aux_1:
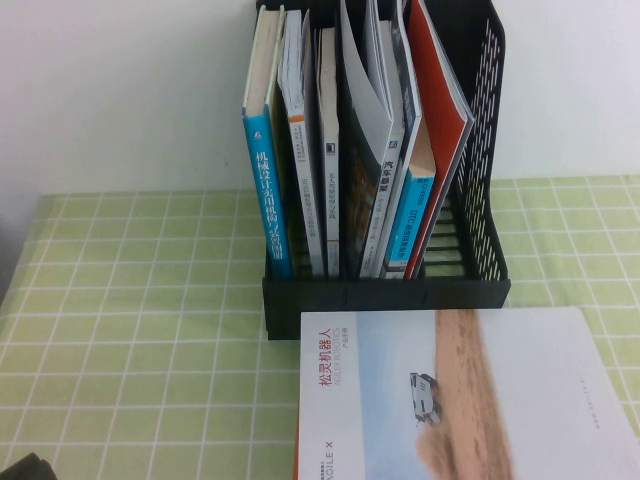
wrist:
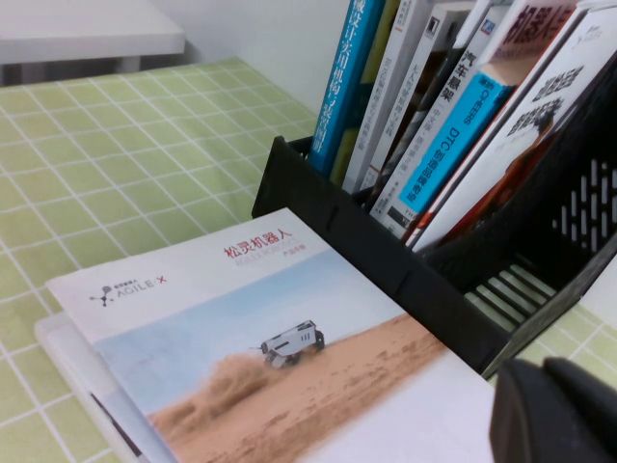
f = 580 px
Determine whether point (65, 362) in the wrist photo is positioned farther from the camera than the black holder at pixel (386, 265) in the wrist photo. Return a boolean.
False
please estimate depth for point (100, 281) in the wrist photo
Depth: 364 mm.
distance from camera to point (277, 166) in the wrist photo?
485 mm from the camera.
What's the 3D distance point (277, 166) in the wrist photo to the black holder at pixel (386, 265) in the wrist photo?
approx 129 mm
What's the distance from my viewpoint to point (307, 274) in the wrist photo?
Estimated at 422 mm.
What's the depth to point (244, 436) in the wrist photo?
Maybe 309 mm.
